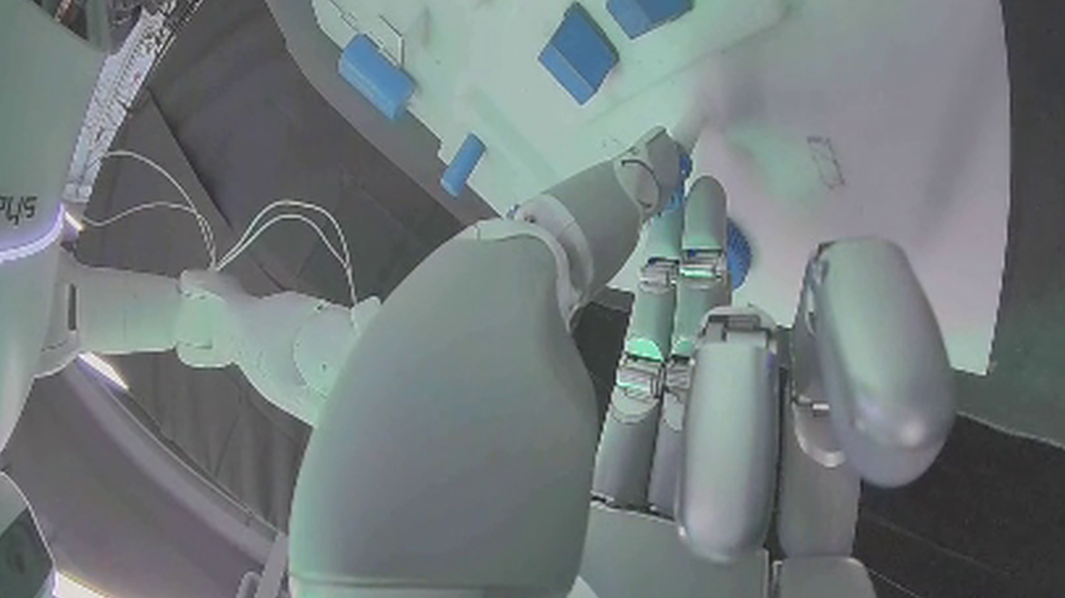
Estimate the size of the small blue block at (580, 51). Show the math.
True size ≈ 2.1 cm
Edge pixels: (555, 78), (601, 31)
Size in the image = sqrt((601 - 555)^2 + (78 - 31)^2) = 66 px
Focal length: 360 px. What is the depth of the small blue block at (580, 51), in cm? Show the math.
Distance = focal length * true size / size in the image = 360 * 2.1 / 66 = 11.5 cm
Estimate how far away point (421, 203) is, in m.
1.132
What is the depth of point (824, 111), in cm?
8.7
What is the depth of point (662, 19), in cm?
7.9
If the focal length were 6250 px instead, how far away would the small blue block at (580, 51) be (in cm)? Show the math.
Distance = focal length * true size / size in the image = 6250 * 2.1 / 66 = 198.9 cm
